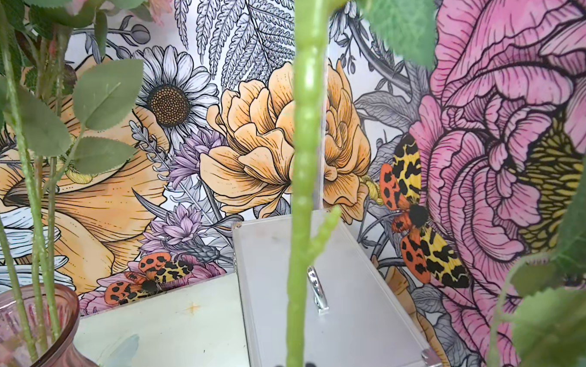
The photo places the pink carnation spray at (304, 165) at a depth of seven centimetres.
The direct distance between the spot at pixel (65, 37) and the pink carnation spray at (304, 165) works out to twenty-eight centimetres.
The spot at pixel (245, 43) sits forty-three centimetres from the camera.
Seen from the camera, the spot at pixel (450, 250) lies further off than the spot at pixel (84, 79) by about five centimetres.
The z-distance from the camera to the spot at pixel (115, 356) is forty-one centimetres.
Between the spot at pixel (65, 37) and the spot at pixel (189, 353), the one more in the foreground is the spot at pixel (65, 37).
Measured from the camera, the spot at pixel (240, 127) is forty-eight centimetres away.
